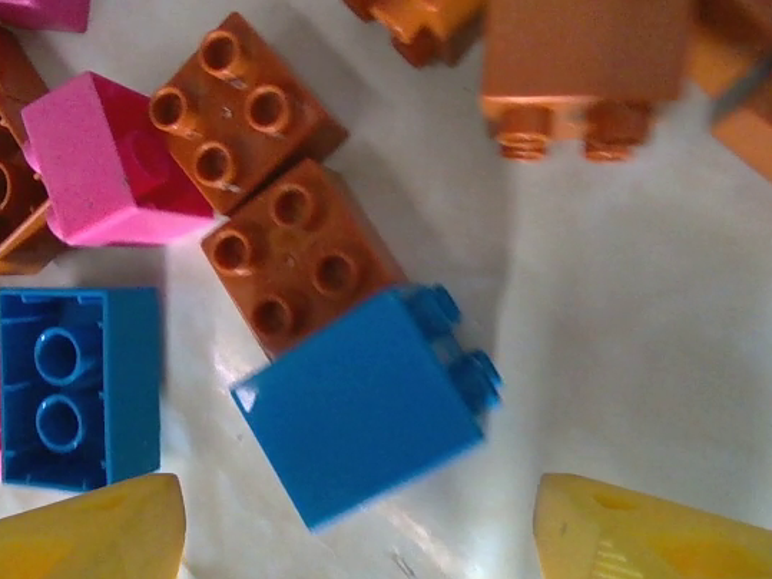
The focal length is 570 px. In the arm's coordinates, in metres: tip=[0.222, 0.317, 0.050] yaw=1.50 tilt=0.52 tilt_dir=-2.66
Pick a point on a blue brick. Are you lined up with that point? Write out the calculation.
Blue brick: at (360, 424)
Spot straight below the gripper: (373, 485)
Offset right in the image ≈ -0.003 m
Offset up in the image ≈ 0.011 m
Image right, in the arm's axes = (cos(yaw), sin(yaw)) = (cos(1.50), sin(1.50)) = (0.071, 0.997)
Image up, in the arm's axes = (-sin(yaw), cos(yaw)) = (-0.997, 0.071)
Move = offset right * image right + offset up * image up = -0.003 * (0.071, 0.997) + 0.011 * (-0.997, 0.071) = (-0.011, -0.002) m
New position = tip + move = (0.222, 0.317) + (-0.011, -0.002) = (0.211, 0.315) m
Distance to move = sqrt((-0.011)^2 + (-0.002)^2) = 0.011 m
Lined up (within 0.02 m)? 0.011 < 0.02, so yes
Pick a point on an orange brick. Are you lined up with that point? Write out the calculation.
Orange brick: at (307, 262)
Spot straight below the gripper: (373, 485)
Offset right in the image ≈ -0.017 m
Offset up in the image ≈ 0.040 m
Image right, in the arm's axes = (cos(yaw), sin(yaw)) = (cos(1.50), sin(1.50)) = (0.071, 0.997)
Image up, in the arm's axes = (-sin(yaw), cos(yaw)) = (-0.997, 0.071)
Move = offset right * image right + offset up * image up = -0.017 * (0.071, 0.997) + 0.040 * (-0.997, 0.071) = (-0.041, -0.014) m
New position = tip + move = (0.222, 0.317) + (-0.041, -0.014) = (0.181, 0.303) m
Distance to move = sqrt((-0.041)^2 + (-0.014)^2) = 0.043 m
Lined up (within 0.02 m)? 0.043 >= 0.02, so no
